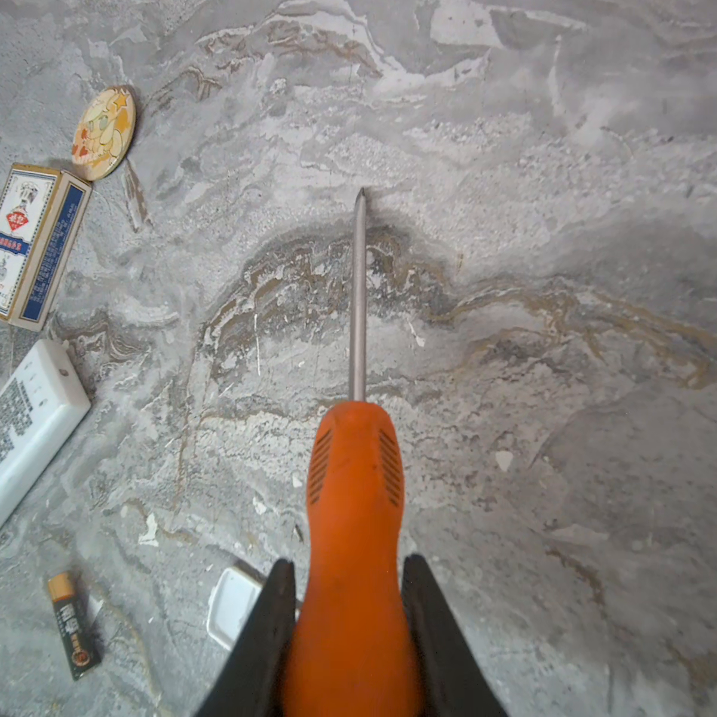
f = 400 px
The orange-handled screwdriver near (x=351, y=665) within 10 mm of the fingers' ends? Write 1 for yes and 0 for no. 0
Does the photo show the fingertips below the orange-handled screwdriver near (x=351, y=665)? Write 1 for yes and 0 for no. 0
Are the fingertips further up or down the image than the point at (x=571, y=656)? up
